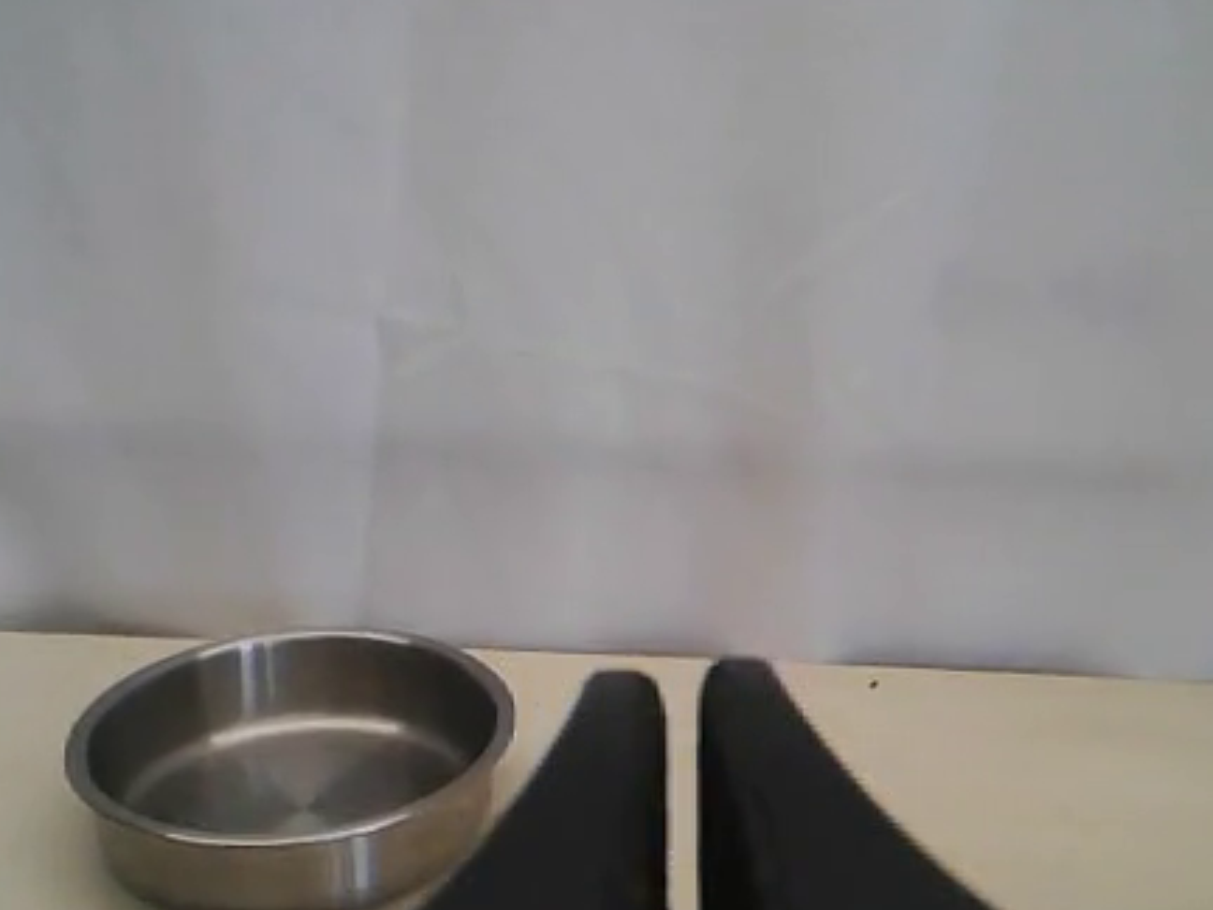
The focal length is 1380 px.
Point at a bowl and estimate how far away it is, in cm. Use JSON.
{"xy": [296, 773], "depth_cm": 61.6}
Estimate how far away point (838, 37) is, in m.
0.627
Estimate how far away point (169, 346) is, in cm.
69.7
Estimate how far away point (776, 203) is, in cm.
65.6
